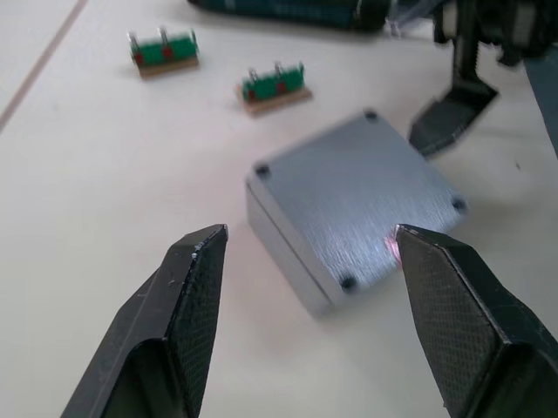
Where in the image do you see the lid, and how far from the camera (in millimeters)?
(357, 209), 150 millimeters

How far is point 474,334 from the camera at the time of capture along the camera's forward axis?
0.061 metres

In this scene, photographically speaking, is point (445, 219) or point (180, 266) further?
point (445, 219)

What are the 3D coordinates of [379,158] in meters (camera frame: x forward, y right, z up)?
(0.164, 0.047, 0.024)

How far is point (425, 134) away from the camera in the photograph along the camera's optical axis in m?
0.190

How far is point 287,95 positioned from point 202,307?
0.211 meters

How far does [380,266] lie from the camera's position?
138 millimetres

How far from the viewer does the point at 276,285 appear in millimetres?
186

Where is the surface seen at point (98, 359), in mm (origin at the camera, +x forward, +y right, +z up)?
(53, -29, -24)

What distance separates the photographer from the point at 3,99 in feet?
0.794

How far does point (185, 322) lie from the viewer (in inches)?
2.38

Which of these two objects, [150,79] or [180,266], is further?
[150,79]

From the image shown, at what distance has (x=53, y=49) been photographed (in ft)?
0.886

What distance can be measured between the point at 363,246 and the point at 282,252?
1.78 inches

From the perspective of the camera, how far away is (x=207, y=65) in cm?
27.1

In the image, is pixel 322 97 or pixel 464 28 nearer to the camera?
pixel 464 28

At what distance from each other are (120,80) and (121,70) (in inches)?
0.46

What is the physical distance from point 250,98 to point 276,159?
97 millimetres
